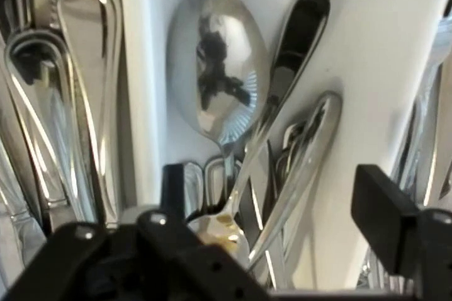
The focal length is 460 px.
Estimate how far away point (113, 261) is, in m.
0.11
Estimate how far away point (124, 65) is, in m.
0.17
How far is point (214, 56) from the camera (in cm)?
18.1
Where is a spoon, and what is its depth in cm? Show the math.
Position in the image: (218, 67)
Endpoints: (178, 109), (268, 61)
Apparent size = sqrt((268 - 178)^2 + (109 - 61)^2) = 102 px
Actual size: about 4.1 cm
Depth = focal length * actual size / apparent size = 460 * 4.1 / 102 = 18.5 cm
